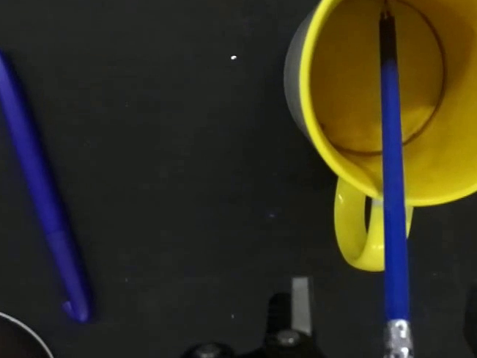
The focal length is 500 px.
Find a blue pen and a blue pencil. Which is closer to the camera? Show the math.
Blue pen: pixel (48, 206), depth ≈ 25.0 cm
Blue pencil: pixel (400, 355), depth ≈ 13.3 cm
Compare the depths: 13.3 < 25.0
Closer: blue pencil
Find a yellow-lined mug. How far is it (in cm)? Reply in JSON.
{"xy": [475, 36], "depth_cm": 19.7}
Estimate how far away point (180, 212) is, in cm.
26.2
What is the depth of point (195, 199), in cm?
26.0
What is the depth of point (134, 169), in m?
0.253
